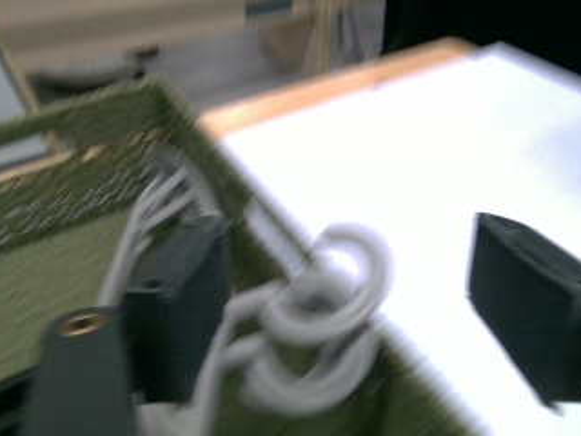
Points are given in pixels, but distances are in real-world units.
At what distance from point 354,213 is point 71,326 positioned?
13.45 inches

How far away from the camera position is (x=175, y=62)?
1.968 metres

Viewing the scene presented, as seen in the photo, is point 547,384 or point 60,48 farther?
point 60,48

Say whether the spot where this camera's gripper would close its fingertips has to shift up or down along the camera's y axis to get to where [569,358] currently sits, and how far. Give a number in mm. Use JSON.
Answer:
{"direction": "down", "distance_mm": 18}

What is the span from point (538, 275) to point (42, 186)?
1.213 ft

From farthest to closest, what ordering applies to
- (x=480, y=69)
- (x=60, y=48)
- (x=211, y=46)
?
(x=211, y=46) > (x=60, y=48) > (x=480, y=69)

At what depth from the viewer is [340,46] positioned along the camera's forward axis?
1849 millimetres

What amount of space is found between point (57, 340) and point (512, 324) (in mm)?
86

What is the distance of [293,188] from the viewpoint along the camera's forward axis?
420 mm

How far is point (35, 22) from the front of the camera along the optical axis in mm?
1155

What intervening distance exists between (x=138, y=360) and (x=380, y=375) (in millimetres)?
141

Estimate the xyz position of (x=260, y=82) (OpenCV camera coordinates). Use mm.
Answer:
(-137, -631, 1846)

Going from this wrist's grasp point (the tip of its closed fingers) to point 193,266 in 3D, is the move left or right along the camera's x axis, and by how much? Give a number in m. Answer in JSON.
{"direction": "left", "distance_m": 0.034}

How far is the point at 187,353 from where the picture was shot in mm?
76

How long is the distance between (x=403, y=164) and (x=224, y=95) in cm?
145.0

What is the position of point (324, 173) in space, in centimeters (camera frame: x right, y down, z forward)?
(3.8, -4.9, 43.8)

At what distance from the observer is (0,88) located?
118.0cm

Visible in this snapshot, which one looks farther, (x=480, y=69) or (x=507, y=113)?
(x=480, y=69)

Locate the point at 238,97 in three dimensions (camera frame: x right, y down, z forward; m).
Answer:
(-0.225, -0.531, 1.745)

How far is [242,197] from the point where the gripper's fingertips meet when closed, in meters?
0.159

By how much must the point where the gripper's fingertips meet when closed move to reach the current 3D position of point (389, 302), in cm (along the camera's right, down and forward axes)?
(6.6, 6.2, 20.7)

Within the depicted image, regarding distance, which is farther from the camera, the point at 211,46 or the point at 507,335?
the point at 211,46

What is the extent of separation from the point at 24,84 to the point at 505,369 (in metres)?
1.434

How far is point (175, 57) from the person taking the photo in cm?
201.1

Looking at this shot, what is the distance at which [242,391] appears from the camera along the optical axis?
265 mm

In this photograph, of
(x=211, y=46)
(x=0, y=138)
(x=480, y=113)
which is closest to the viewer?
(x=0, y=138)

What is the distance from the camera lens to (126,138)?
35.4 centimetres
